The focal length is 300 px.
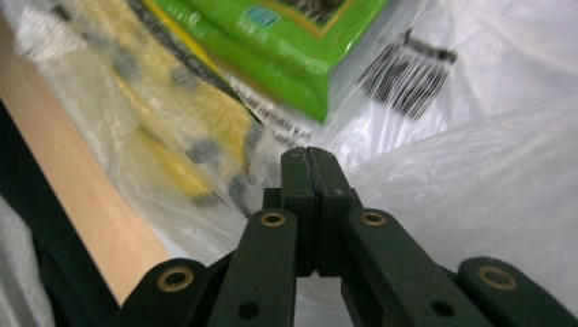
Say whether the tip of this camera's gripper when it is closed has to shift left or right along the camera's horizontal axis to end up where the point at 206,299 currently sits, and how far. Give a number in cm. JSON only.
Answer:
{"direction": "left", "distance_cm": 2.4}

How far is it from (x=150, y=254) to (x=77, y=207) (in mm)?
59

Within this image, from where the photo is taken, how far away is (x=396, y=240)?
62 millimetres

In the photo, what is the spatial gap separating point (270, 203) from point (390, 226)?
3.6cm

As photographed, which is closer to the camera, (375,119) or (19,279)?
(375,119)

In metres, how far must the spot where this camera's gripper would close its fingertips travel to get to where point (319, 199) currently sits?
0.036

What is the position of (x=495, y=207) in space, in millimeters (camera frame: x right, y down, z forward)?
(68, 15, 96)

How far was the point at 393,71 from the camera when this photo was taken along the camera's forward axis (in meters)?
0.110

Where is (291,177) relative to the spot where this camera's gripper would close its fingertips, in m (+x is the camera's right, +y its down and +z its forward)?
(-0.008, -0.002, -0.029)

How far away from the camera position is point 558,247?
0.089 m

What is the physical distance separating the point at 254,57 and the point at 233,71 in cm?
1.4

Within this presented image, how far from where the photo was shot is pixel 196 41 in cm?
13.4

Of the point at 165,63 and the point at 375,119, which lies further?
the point at 165,63

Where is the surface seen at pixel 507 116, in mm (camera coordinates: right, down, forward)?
(70, -15, 93)

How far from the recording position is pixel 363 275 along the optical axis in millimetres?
64

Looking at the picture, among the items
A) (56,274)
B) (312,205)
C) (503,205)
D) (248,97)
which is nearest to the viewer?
(312,205)

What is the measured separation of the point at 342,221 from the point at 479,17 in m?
0.092

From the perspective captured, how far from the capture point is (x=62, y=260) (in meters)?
0.171

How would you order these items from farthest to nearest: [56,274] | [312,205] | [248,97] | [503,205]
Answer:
1. [56,274]
2. [248,97]
3. [503,205]
4. [312,205]

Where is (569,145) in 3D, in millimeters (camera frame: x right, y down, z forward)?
(84, -5, 88)

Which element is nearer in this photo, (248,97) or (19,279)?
(248,97)

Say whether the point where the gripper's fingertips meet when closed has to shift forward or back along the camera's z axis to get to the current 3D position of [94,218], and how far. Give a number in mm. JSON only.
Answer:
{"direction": "forward", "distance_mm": 49}

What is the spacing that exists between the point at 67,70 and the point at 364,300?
0.190 metres

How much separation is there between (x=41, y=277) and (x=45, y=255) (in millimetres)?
13

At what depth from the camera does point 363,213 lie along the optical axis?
0.072m

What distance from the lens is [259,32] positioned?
0.369ft

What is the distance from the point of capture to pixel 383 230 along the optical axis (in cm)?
6.5
